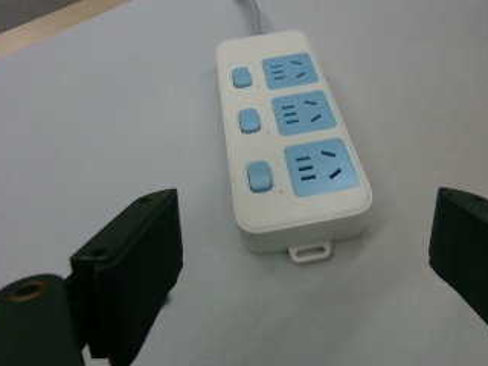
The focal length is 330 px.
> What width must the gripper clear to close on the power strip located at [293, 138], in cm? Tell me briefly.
The width across the power strip located at [293, 138] works out to 7.1 cm.
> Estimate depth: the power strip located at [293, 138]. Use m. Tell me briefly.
In this image, the depth of the power strip located at [293, 138] is roughly 0.191 m.
